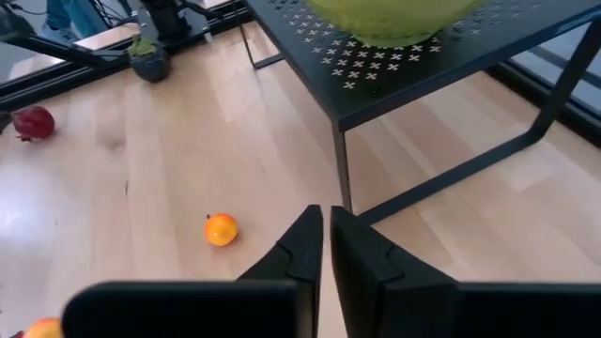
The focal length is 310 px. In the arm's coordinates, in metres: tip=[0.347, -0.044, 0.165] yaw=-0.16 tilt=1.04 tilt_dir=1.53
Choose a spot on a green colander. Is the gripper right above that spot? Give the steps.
Green colander: pixel (387, 23)
Spot straight below the gripper: (353, 324)
Gap right in the picture ≈ 0.040 m
Gap up in the picture ≈ 0.111 m
Picture right, in the arm's axes = (cos(yaw), sin(yaw)) = (cos(-0.16), sin(-0.16)) = (0.987, -0.159)
Picture up, in the arm's axes = (-sin(yaw), cos(yaw)) = (0.159, 0.987)
Move = gap right × picture right + gap up × picture up = 0.040 × (0.987, -0.159) + 0.111 × (0.159, 0.987) = (0.057, 0.103) m
Goal = tip + move = (0.347, -0.044) + (0.057, 0.103) = (0.404, 0.059) m
Distance to move = √(0.057² + 0.103²) = 0.118 m
Lined up (within 0.02 m)? 0.118 ≥ 0.02, so no
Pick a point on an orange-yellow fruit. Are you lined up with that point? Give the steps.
Orange-yellow fruit: pixel (220, 225)
Spot straight below the gripper: (353, 324)
Gap right in the picture ≈ -0.117 m
Gap up in the picture ≈ 0.084 m
Picture right, in the arm's axes = (cos(yaw), sin(yaw)) = (cos(-0.16), sin(-0.16)) = (0.987, -0.159)
Picture up, in the arm's axes = (-sin(yaw), cos(yaw)) = (0.159, 0.987)
Move = gap right × picture right + gap up × picture up = -0.117 × (0.987, -0.159) + 0.084 × (0.159, 0.987) = (-0.102, 0.102) m
Goal = tip + move = (0.347, -0.044) + (-0.102, 0.102) = (0.245, 0.058) m
Distance to move = √((-0.102)² + 0.102²) = 0.144 m
Lined up (within 0.02 m)? 0.144 ≥ 0.02, so no
